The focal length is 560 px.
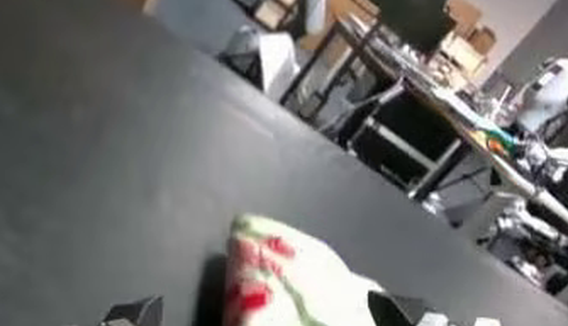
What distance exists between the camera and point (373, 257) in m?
0.447

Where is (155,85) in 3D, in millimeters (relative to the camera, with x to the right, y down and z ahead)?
(-103, -61, 437)

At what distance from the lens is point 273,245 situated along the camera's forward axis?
0.268 meters

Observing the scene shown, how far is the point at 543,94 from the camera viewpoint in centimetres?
285.2

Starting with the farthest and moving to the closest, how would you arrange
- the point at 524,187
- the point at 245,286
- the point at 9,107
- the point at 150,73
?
the point at 524,187 > the point at 150,73 > the point at 9,107 > the point at 245,286

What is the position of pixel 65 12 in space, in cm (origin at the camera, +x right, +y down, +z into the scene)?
(-17.6, -12.0, 43.7)

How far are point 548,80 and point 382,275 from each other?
2.773m

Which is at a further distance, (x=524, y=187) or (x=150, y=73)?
(x=524, y=187)

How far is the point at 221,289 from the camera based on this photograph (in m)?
0.281

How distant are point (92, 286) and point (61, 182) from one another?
65mm

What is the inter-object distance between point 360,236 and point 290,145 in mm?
122

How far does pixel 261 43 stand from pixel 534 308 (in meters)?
2.778

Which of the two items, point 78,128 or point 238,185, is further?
point 238,185

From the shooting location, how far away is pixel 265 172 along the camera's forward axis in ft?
1.450

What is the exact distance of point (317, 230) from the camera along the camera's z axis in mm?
418

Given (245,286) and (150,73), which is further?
(150,73)

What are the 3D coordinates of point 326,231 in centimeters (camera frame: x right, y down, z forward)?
(3.1, 5.2, 42.7)

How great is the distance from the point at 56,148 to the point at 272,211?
160 mm

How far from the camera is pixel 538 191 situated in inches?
67.17

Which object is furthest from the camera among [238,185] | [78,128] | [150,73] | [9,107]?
[150,73]

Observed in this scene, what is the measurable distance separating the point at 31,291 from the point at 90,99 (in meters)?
0.177

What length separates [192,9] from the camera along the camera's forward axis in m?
4.690

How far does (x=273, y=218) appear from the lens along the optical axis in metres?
0.386
